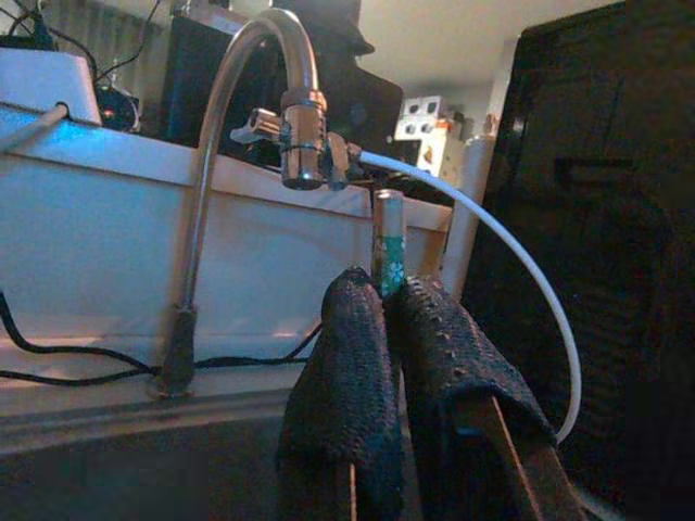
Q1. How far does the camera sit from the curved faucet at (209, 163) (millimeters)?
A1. 382 millimeters

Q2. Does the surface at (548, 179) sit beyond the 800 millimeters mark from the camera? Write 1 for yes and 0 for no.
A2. 0

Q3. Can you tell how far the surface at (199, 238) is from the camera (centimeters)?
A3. 40.2 centimeters

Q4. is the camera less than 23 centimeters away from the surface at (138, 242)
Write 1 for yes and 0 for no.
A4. 0

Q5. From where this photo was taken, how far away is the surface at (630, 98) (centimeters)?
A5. 39.6 centimeters

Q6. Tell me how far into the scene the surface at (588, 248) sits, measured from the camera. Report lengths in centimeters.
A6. 42.6 centimeters

